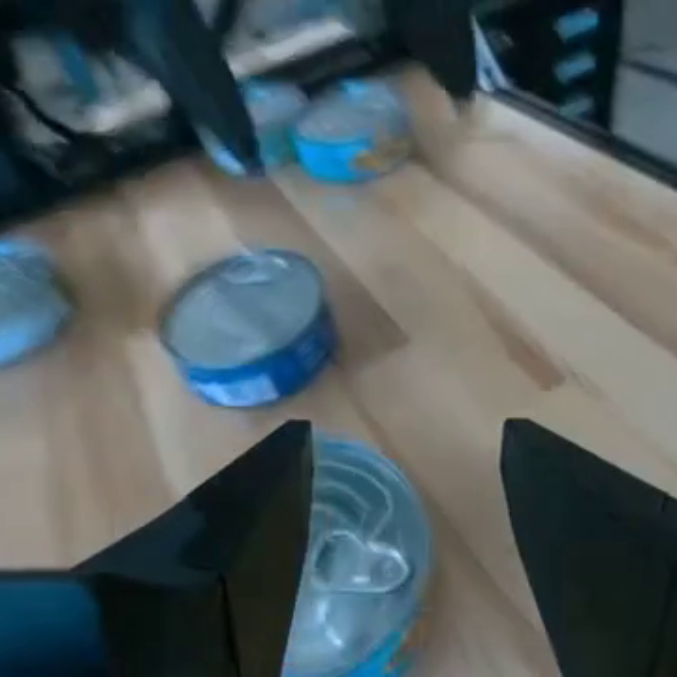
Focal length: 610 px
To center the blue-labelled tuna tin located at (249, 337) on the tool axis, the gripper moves 6.2 cm left and 4.0 cm down.
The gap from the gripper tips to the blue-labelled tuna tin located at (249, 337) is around 18.9 cm.
